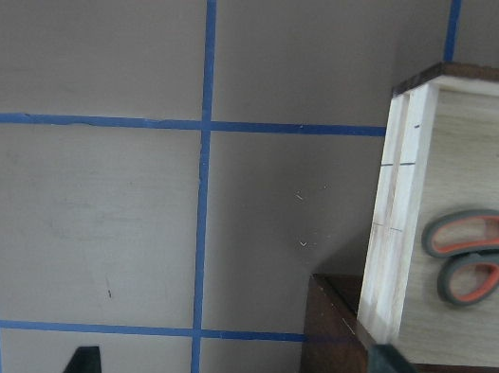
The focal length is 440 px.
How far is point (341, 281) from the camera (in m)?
0.467
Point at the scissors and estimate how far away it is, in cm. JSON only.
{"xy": [464, 237], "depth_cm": 35.1}
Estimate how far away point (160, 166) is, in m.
0.473
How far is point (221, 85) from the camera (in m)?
0.456
